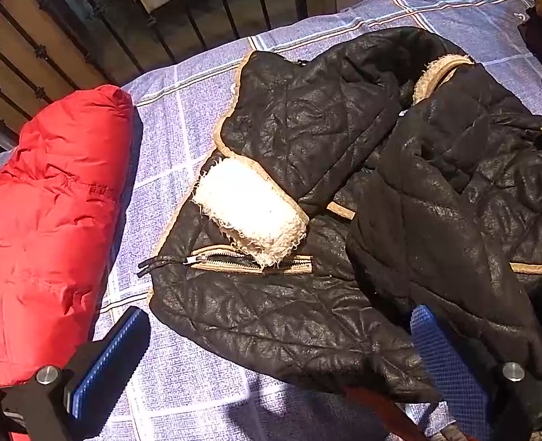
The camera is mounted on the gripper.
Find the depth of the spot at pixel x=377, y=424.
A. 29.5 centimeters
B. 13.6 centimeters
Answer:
A.
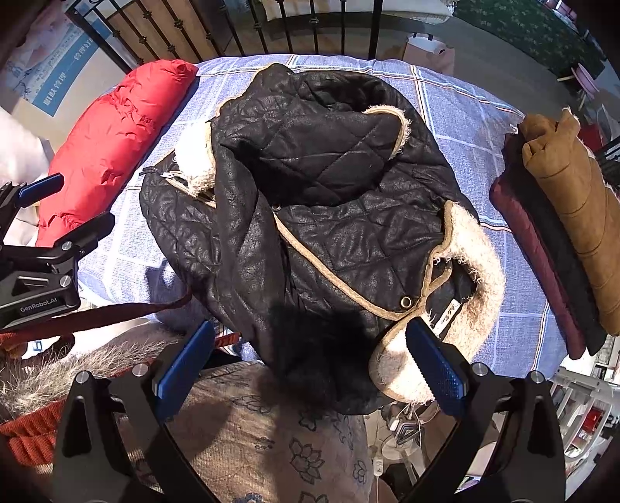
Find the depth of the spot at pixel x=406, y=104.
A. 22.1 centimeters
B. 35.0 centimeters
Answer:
B.
